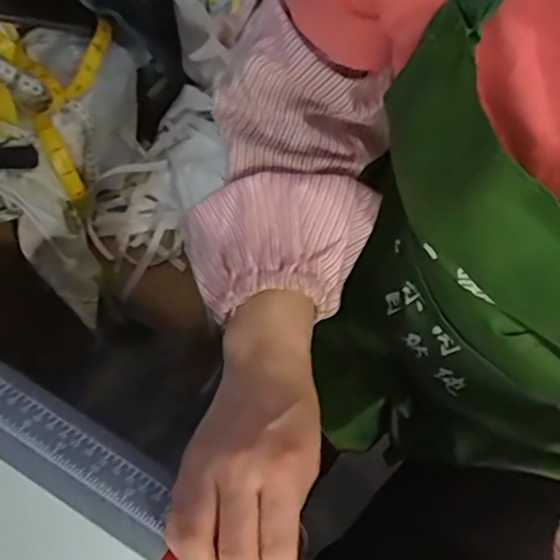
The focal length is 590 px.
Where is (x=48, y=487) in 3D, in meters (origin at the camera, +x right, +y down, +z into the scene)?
(-0.131, 0.117, 0.342)

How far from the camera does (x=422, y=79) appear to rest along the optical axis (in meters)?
0.28

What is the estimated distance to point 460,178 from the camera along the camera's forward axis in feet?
0.88

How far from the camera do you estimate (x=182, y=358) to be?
78.8cm

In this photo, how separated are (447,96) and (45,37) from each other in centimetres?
55.7

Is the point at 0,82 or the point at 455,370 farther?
the point at 0,82

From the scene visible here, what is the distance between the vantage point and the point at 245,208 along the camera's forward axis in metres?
0.38

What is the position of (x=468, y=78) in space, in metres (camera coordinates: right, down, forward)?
(0.080, -0.085, 0.245)

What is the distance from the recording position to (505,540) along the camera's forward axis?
0.49 metres

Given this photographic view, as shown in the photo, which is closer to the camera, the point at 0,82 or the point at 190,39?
the point at 0,82

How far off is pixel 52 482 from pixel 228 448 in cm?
11.0

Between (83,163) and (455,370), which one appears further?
(83,163)

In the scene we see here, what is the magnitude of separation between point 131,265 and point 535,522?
505 millimetres

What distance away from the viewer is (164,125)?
29.92 inches

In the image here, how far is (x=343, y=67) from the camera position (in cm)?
35.5

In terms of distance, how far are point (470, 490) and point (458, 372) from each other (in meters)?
0.12

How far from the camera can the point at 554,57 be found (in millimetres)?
222

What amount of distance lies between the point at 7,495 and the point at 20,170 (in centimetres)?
37.4

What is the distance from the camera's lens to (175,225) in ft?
2.36

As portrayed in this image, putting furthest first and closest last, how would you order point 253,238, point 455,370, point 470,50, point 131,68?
point 131,68 > point 455,370 > point 253,238 > point 470,50

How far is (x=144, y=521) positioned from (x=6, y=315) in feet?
1.52

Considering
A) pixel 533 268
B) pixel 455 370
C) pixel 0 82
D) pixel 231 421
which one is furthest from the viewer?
pixel 0 82

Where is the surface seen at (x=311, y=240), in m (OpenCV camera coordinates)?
(0.021, -0.025, 0.373)
